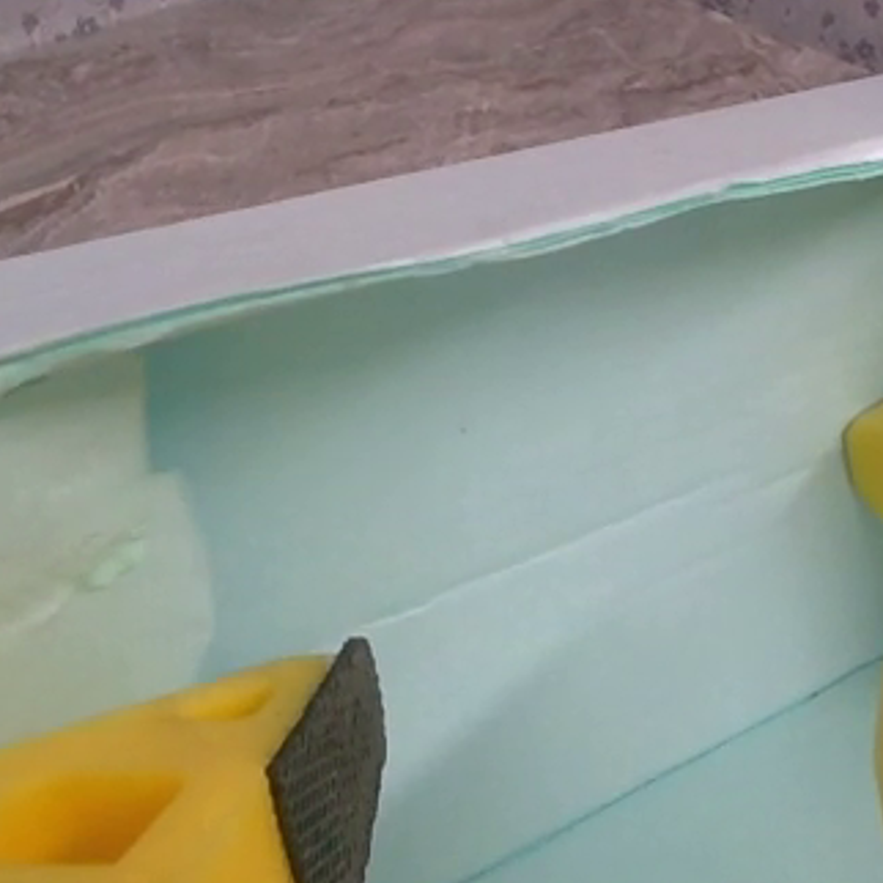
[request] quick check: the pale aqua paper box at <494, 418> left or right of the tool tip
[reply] left
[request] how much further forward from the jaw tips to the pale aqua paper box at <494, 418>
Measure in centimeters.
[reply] 4 centimetres
